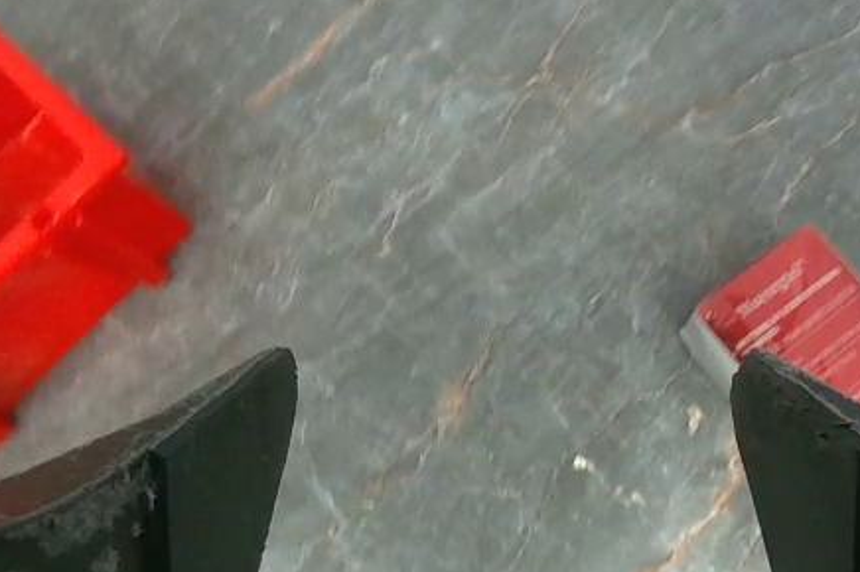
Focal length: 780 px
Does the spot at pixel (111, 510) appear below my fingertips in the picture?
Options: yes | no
yes
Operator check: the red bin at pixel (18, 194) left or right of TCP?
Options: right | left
left
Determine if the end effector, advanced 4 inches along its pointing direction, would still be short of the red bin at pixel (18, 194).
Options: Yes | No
Yes
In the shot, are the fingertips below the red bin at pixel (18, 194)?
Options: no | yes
yes
